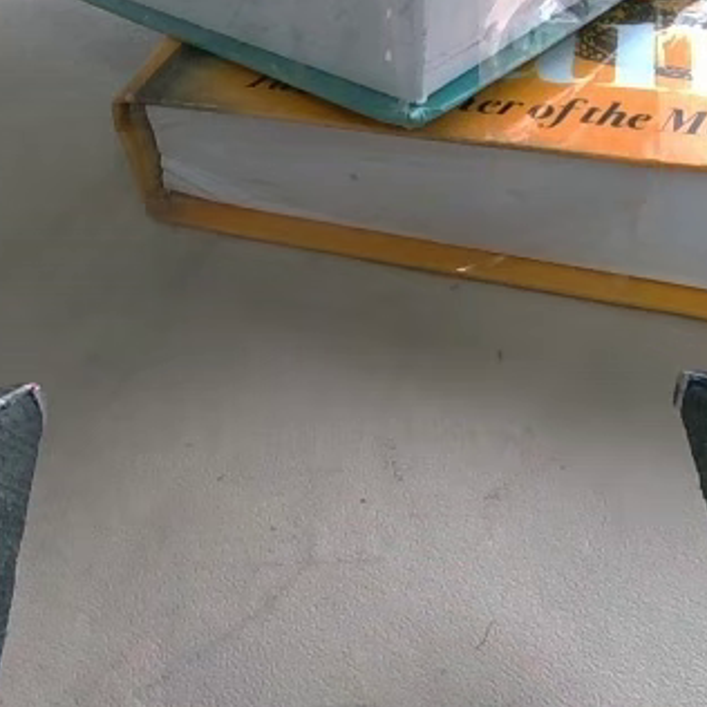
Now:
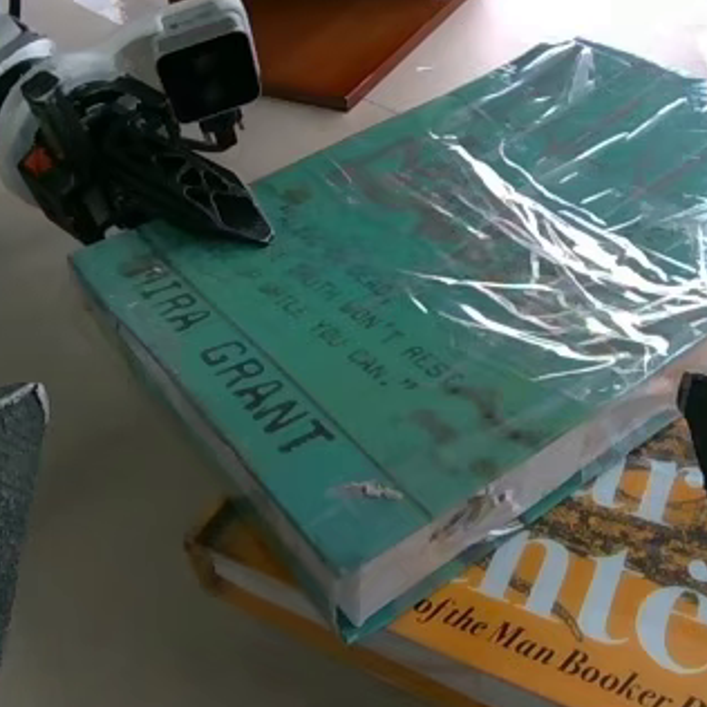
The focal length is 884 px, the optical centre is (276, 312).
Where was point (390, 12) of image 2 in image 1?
out of view
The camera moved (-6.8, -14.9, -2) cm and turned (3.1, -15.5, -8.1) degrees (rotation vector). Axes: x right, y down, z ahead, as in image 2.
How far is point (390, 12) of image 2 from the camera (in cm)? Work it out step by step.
Match in image 1: out of view, so can't triangulate
Estimated depth ≈ 58.2 cm
